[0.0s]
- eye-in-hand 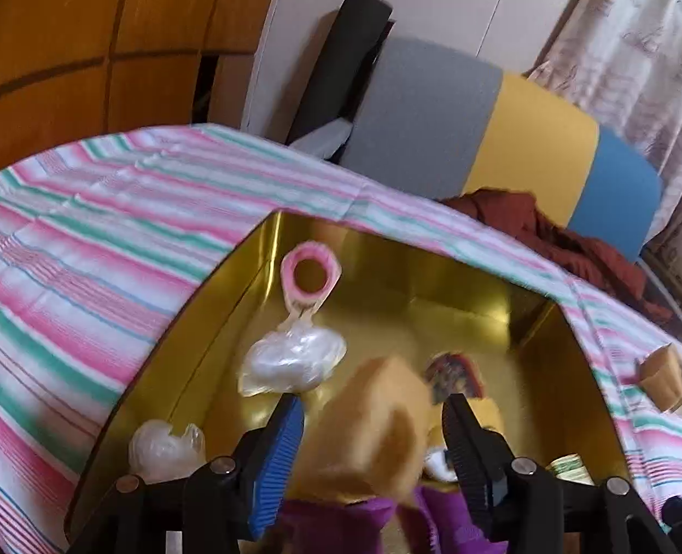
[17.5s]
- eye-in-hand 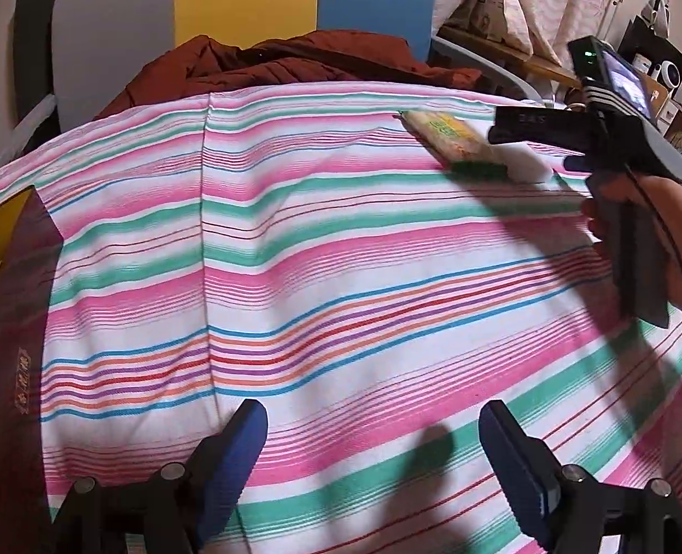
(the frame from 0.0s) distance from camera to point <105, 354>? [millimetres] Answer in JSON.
{"answer_mm": 178}

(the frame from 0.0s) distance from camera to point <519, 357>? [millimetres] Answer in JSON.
{"answer_mm": 266}

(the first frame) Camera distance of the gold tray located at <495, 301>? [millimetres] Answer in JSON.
{"answer_mm": 284}

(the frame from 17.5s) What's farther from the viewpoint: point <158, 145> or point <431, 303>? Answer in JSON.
{"answer": "point <158, 145>"}

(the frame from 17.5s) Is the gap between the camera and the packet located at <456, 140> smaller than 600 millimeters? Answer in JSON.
{"answer": true}

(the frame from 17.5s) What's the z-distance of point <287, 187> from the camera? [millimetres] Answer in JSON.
{"answer_mm": 222}

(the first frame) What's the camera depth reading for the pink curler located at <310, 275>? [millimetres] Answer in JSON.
{"answer_mm": 206}

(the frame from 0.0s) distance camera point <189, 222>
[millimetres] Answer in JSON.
{"answer_mm": 318}

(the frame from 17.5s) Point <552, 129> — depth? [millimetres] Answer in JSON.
{"answer_mm": 188}

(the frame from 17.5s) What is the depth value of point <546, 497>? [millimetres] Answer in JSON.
{"answer_mm": 56}

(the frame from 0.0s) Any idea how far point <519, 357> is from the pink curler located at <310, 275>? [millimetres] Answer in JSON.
{"answer_mm": 202}

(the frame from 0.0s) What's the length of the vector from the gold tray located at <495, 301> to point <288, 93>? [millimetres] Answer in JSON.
{"answer_mm": 1223}

